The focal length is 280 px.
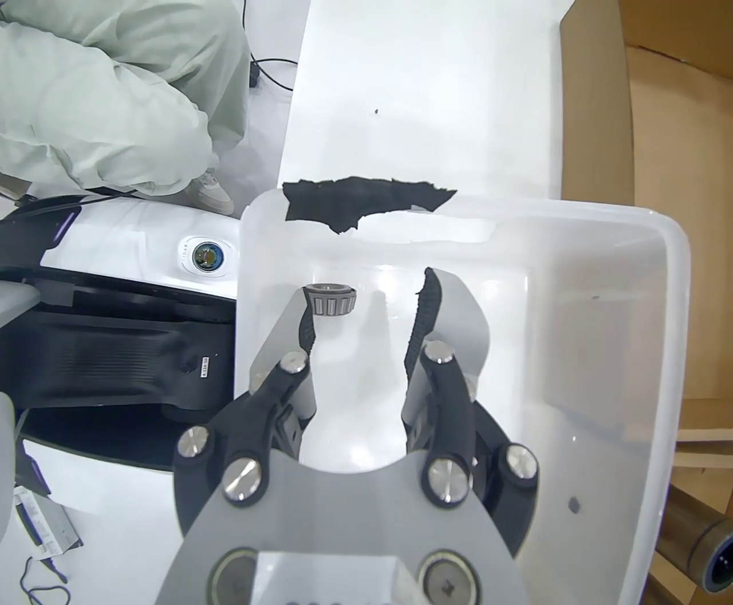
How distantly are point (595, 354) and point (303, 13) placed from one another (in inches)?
46.11

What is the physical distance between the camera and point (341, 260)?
0.672 feet

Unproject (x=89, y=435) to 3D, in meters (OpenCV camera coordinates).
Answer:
(-0.463, 0.250, 0.441)

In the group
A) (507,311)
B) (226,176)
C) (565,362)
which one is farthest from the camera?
(226,176)

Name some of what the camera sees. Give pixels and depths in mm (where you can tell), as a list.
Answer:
- white plastic tray (572, 210): 111 mm
- ribbed metal bearing ring (328, 299)

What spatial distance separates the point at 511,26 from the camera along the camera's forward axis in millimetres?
208

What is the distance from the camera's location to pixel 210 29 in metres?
0.38

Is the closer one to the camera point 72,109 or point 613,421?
point 613,421

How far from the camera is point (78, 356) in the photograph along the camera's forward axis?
1.429 ft

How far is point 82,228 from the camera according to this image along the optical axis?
43.6cm

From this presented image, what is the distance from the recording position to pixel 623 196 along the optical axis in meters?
0.15

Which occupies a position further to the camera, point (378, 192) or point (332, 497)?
point (378, 192)

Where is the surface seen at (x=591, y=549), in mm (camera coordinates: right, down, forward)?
(131, 144, 133)

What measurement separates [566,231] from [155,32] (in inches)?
22.62

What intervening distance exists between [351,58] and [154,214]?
41.9 centimetres

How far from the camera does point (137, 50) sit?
1.231ft

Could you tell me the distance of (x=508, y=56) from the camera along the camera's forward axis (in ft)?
0.68

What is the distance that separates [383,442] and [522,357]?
4.87 inches
